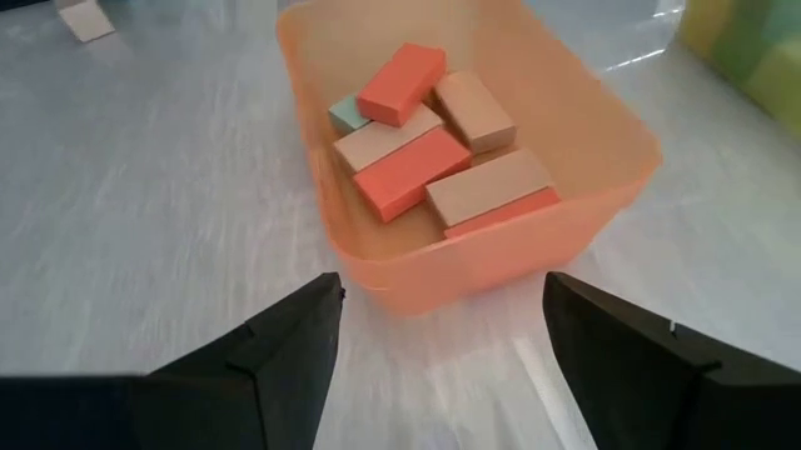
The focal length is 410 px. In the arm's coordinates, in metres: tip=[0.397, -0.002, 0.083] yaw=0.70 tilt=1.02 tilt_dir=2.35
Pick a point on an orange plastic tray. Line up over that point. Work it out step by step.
Orange plastic tray: at (418, 270)
Going straight down, the gripper lands at: (447, 384)
Offset right in the picture ≈ -0.008 m
Offset up in the picture ≈ 0.023 m
Picture right, in the arm's axes = (cos(yaw), sin(yaw)) = (cos(0.70), sin(0.70)) = (0.765, 0.644)
Picture up, in the arm's axes = (-sin(yaw), cos(yaw)) = (-0.644, 0.765)
Move = offset right * picture right + offset up * picture up = -0.008 * (0.765, 0.644) + 0.023 * (-0.644, 0.765) = (-0.021, 0.012) m
Target = tip + move = (0.397, -0.002) + (-0.021, 0.012) = (0.376, 0.010) m
Length of the move = sqrt((-0.021)^2 + 0.012^2) = 0.024 m
Lined up before the move (within 0.02 m)? 0.024 >= 0.02, so no
